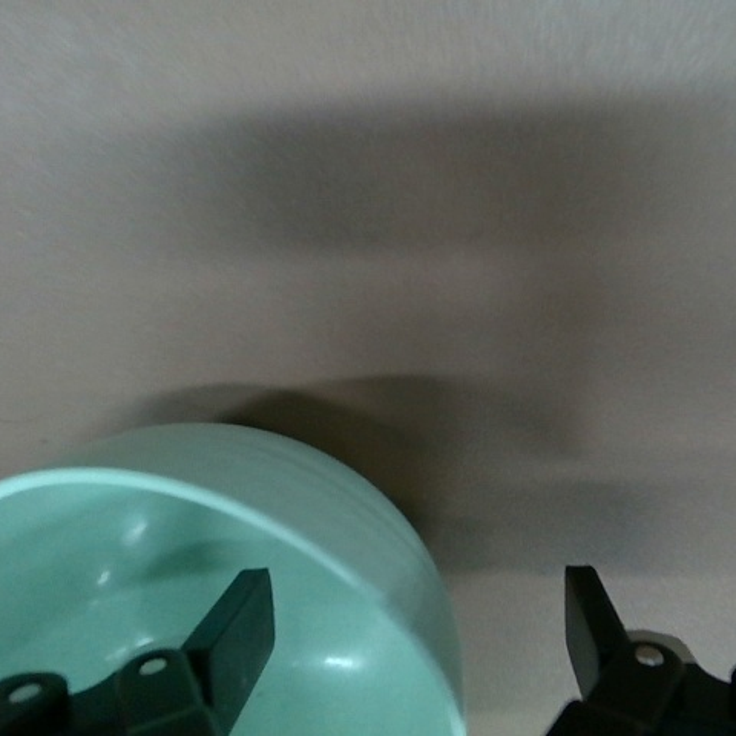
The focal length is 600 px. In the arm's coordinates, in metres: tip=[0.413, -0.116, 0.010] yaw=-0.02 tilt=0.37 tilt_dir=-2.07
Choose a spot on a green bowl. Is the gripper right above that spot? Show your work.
Green bowl: at (101, 552)
Going straight down, the gripper lands at: (433, 535)
Gap right in the image ≈ -0.100 m
Gap up in the image ≈ -0.003 m
Image right, in the arm's axes = (cos(yaw), sin(yaw)) = (cos(-0.02), sin(-0.02)) = (1.000, -0.020)
Image up, in the arm's axes = (-sin(yaw), cos(yaw)) = (0.020, 1.000)
Move = gap right × image right + gap up × image up = -0.100 × (1.000, -0.020) + (-0.003) × (0.020, 1.000) = (-0.100, -0.001) m
Goal = tip + move = (0.413, -0.116) + (-0.100, -0.001) = (0.313, -0.117) m
Distance to move = √((-0.100)² + (-0.001)²) = 0.100 m
Lined up (within 0.02 m)? 0.100 ≥ 0.02, so no
